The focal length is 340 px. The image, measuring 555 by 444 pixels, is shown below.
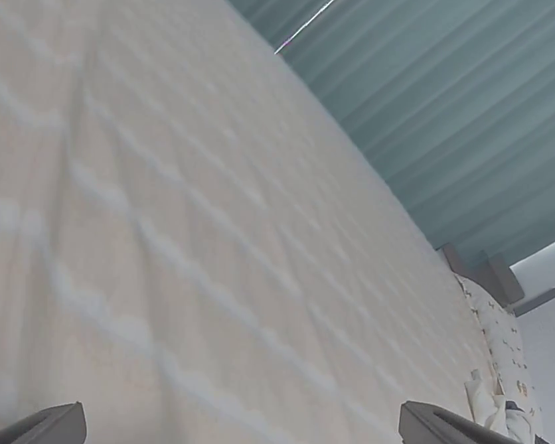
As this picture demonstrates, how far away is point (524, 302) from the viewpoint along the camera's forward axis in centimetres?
155.4

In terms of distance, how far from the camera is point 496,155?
150.0 centimetres

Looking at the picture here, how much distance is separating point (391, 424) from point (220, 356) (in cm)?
26.4

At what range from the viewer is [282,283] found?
0.341 m

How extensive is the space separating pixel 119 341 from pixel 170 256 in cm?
8.0

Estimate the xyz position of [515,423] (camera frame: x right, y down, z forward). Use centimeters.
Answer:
(62.0, 49.4, 70.2)

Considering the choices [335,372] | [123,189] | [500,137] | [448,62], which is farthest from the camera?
[500,137]

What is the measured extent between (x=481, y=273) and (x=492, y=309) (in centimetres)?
52.4

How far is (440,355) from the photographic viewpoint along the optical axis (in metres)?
0.677

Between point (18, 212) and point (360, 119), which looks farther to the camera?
point (360, 119)

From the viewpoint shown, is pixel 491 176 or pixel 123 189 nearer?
pixel 123 189

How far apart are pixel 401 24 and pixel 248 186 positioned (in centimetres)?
126.8

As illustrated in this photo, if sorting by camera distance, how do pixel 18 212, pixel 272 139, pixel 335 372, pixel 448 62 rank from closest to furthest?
pixel 18 212
pixel 335 372
pixel 272 139
pixel 448 62

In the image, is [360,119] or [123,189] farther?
[360,119]

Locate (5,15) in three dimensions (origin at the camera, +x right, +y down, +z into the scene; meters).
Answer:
(-0.237, -0.192, 0.225)

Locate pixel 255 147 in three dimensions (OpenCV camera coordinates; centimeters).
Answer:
(-3.0, -10.6, 48.2)

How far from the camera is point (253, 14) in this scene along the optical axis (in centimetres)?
129.8

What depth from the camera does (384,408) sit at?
1.213 ft

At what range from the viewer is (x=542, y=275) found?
5.251 ft

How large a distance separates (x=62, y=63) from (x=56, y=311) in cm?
22.8

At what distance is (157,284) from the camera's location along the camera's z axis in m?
0.218

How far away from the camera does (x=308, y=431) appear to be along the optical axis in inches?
9.95

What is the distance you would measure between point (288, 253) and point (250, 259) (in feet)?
0.245
